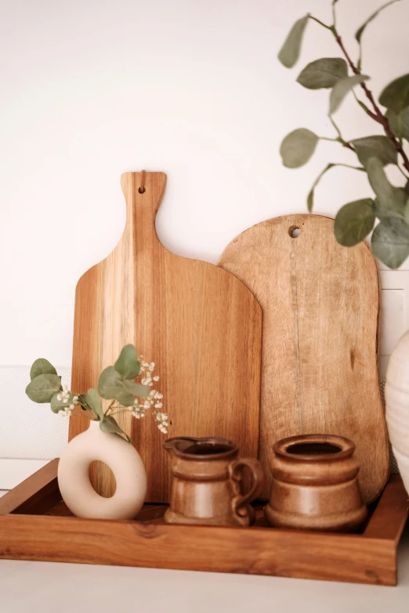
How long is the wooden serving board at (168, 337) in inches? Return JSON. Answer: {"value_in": 15.6}
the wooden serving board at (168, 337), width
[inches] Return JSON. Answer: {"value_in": 9.3}
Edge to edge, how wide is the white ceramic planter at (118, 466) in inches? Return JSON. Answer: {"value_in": 3.8}
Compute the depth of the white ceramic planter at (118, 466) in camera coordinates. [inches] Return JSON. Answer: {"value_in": 42.2}
